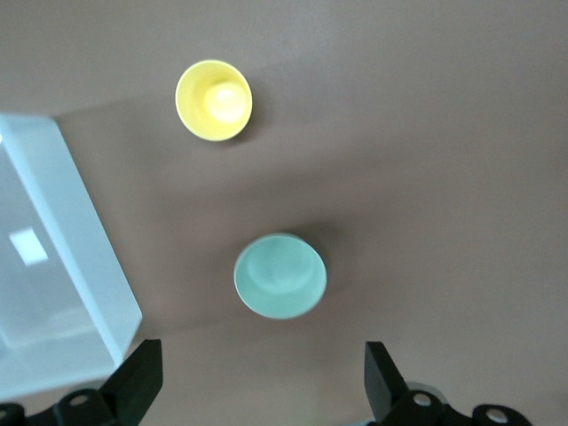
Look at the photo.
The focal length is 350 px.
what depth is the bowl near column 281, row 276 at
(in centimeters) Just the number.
50.6
